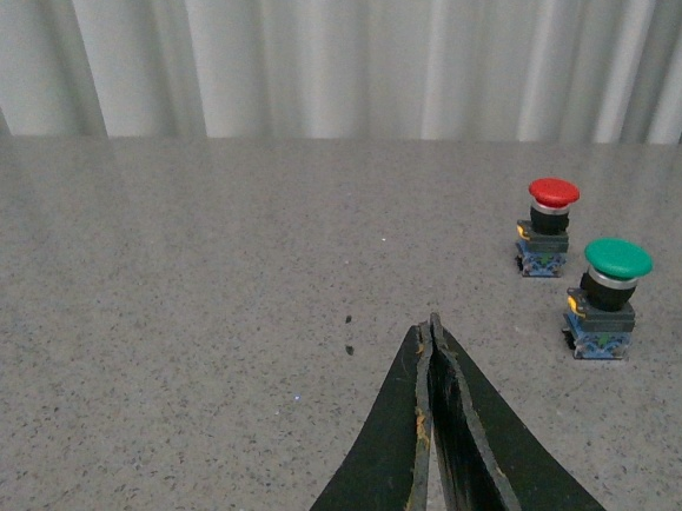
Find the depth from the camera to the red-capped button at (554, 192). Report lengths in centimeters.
about 36.1 cm

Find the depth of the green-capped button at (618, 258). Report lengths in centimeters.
about 28.0 cm

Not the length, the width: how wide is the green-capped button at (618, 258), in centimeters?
about 3.7 cm

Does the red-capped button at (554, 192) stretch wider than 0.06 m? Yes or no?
no

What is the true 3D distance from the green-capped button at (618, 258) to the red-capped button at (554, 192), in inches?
about 3.7 in

